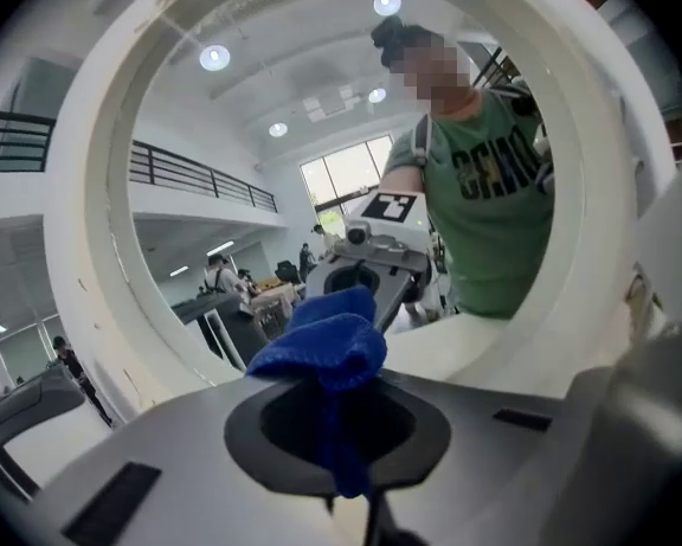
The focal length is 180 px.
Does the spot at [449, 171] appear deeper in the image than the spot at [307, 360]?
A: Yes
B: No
A
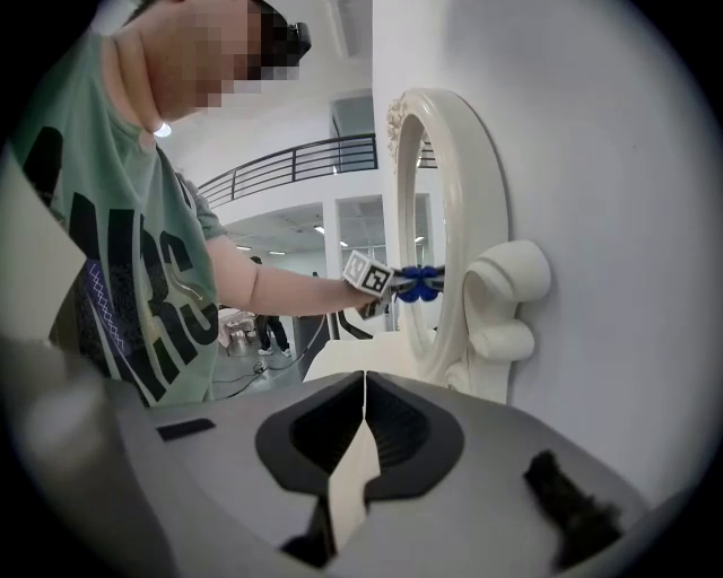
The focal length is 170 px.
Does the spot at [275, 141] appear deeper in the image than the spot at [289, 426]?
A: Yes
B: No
A
